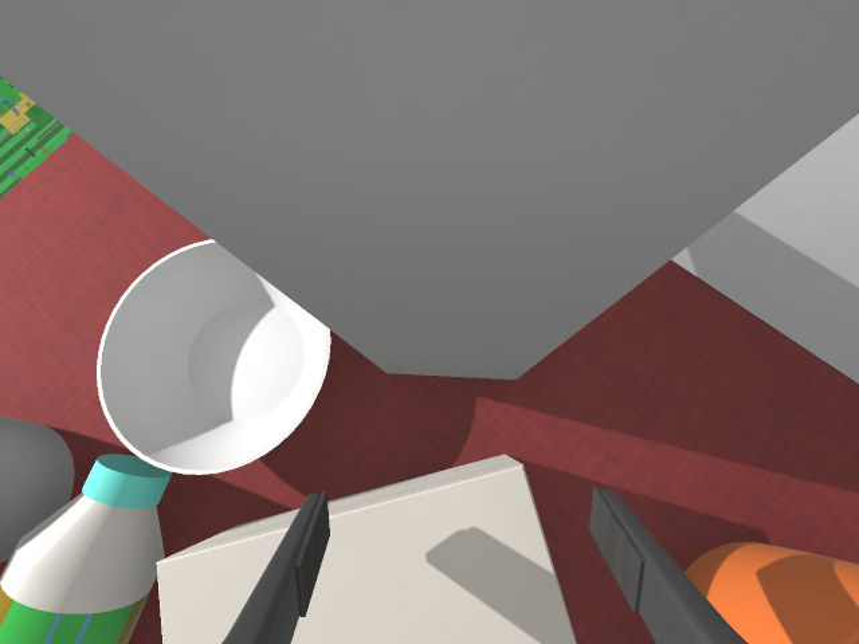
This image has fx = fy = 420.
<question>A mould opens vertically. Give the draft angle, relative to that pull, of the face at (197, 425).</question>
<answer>Approximately 41°</answer>
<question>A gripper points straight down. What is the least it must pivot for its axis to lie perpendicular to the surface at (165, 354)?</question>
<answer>Approximately 49°</answer>
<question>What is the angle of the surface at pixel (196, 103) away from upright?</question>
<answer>Approximately 0°</answer>
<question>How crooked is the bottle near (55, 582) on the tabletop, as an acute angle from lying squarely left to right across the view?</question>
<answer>Approximately 71°</answer>
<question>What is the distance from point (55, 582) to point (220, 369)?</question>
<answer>Approximately 99 millimeters</answer>
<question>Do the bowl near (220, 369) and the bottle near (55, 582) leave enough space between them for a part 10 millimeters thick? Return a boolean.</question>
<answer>False</answer>
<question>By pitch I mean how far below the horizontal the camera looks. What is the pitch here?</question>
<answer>Approximately 75°</answer>
